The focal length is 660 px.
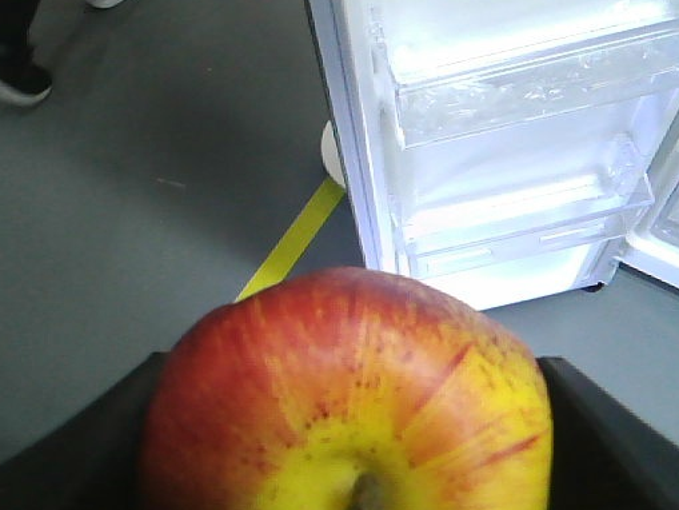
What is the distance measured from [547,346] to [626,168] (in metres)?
0.459

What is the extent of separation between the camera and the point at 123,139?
145.2cm

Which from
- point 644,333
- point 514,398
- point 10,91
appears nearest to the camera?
point 514,398

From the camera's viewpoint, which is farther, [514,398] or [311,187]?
[311,187]

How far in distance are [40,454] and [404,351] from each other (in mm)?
49

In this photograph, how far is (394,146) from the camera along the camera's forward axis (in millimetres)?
619

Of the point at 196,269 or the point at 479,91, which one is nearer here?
the point at 479,91

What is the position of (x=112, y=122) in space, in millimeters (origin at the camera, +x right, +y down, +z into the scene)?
(-501, -295, 1482)

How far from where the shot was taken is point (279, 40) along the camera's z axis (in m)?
1.526

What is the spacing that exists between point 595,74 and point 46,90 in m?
1.367

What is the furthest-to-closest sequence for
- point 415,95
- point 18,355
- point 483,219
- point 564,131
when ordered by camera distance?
point 18,355, point 483,219, point 564,131, point 415,95

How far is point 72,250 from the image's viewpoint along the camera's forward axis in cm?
133.4

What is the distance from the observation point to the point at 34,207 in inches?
54.98

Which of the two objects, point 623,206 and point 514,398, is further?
point 623,206

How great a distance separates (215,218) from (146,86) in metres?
0.416

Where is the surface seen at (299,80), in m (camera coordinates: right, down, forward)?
(-0.089, -0.387, 1.460)

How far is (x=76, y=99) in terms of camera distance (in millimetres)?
1526

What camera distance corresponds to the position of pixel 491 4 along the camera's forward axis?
508 millimetres

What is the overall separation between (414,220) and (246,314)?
66.6cm

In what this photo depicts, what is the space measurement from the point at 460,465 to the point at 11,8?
5.172ft

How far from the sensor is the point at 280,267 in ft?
4.104

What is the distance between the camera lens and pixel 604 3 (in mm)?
530

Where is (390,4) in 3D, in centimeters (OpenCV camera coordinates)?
(3.7, -18.2, 47.5)
